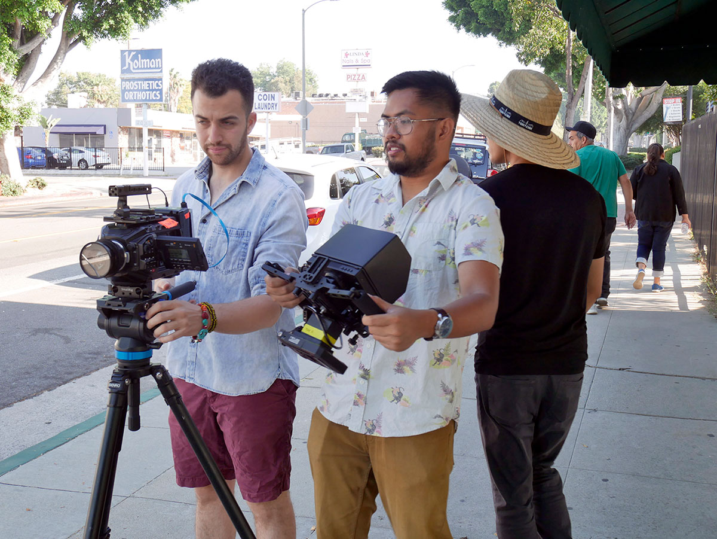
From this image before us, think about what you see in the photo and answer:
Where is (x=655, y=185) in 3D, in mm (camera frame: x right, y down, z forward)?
(3516, -991, 8242)

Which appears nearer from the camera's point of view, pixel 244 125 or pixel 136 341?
pixel 136 341

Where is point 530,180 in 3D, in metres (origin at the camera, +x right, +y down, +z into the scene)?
(0.61, -0.31, 2.45)

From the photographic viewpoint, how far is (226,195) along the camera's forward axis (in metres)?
2.44

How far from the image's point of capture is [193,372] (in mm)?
2473

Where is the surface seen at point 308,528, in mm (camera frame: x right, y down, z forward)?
(-236, 1225, 3293)

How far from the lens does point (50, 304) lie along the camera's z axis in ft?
26.2

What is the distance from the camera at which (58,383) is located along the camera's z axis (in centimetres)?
551

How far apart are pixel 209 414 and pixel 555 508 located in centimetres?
137

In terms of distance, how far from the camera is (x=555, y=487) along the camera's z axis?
267cm

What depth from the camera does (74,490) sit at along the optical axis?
141 inches

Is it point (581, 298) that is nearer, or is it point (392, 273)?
point (392, 273)

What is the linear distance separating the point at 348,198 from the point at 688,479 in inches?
104

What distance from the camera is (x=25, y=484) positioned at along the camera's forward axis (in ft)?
12.0

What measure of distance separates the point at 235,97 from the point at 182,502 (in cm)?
213

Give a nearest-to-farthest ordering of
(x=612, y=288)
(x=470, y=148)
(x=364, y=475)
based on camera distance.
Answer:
(x=364, y=475), (x=612, y=288), (x=470, y=148)

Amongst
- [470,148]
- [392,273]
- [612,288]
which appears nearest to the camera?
[392,273]

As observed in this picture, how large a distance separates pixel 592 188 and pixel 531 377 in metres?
0.71

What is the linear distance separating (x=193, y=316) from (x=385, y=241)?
2.05 feet

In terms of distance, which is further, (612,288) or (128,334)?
(612,288)

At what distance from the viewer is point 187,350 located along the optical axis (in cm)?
251

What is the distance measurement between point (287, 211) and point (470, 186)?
0.64 metres

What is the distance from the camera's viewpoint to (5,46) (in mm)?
19438
